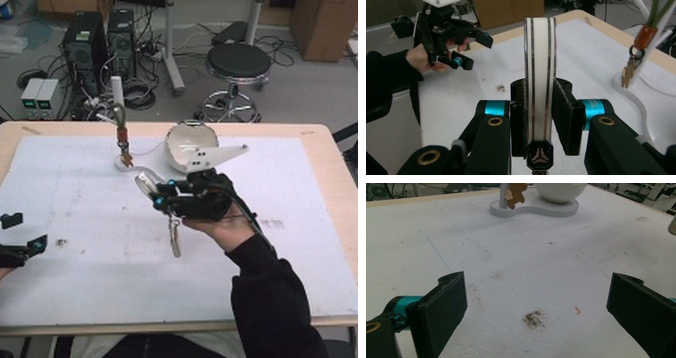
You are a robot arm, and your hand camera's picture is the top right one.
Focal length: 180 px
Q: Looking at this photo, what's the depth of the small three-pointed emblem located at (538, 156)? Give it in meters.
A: Approximately 0.088 meters
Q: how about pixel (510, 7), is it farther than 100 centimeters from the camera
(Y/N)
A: Y
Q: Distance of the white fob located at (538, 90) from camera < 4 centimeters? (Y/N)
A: N
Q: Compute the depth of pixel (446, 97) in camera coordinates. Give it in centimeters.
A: Approximately 37.7 centimeters
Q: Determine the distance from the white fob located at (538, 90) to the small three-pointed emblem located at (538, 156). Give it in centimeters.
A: Approximately 3.3 centimeters
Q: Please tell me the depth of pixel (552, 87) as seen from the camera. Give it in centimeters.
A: Approximately 8.6 centimeters
